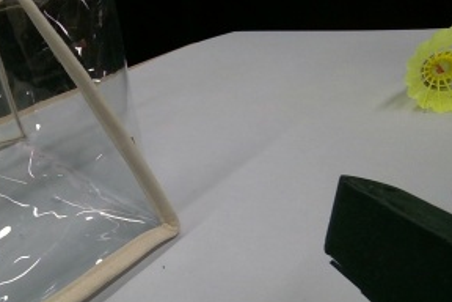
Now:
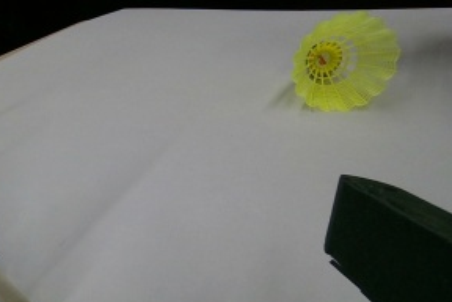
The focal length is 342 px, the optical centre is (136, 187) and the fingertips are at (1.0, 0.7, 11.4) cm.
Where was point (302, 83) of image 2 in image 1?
[416, 87]
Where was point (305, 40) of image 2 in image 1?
[421, 47]
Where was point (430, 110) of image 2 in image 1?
out of view
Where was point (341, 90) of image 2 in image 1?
out of view
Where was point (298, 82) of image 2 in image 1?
[412, 86]
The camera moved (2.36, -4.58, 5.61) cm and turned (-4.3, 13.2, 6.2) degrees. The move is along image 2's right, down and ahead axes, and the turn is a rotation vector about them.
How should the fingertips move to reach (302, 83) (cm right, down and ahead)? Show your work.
In image 1: (416, 87)
Lens distortion: small
Without the rotation = (416, 87) rotated by (4.3, -13.2, -6.2) degrees = (297, 52)
Shift in y = 52 - 83 = -31 px
Pixels from centre = 52 - 187 = -135 px
Depth = (focal length * move down - pixels from centre * move ahead) / shift = (342 * (-4.58) - (-135) * 5.61) / (-31) = (-1566.36 - (-757.35)) / (-31) = -809.01 / (-31) = 26.1 cm
Right of the camera = (x - centre x) * depth / focal length = (302 - 136) * 26.1 / 342 = 12.7 cm
Down from the camera = (y - centre y) * depth / focal length = (83 - 187) * 26.1 / 342 = -7.9 cm
Offset = (right, down, depth) - fingertips = (12.7, -7.9, 26.1) - (1.0, 0.7, 11.4) = (11.7, -8.6, 14.7) cm
Between the fingers? no
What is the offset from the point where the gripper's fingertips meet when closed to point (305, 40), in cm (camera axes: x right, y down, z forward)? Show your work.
In image 1: (421, 47)
Lens distortion: small
Without the rotation = (421, 47) rotated by (4.3, -13.2, -6.2) degrees = (299, 15)
Shift in y = 15 - 40 = -25 px
Pixels from centre = 15 - 187 = -172 px
Depth = (focal length * move down - pixels from centre * move ahead) / shift = (342 * (-4.58) - (-172) * 5.61) / (-25) = (-1566.36 - (-964.92)) / (-25) = -601.44 / (-25) = 24.1 cm
Right of the camera = (x - centre x) * depth / focal length = (305 - 136) * 24.1 / 342 = 11.9 cm
Down from the camera = (y - centre y) * depth / focal length = (40 - 187) * 24.1 / 342 = -10.4 cm
Offset = (right, down, depth) - fingertips = (11.9, -10.4, 24.1) - (1.0, 0.7, 11.4) = (10.9, -11.1, 12.7) cm
Between the fingers? no
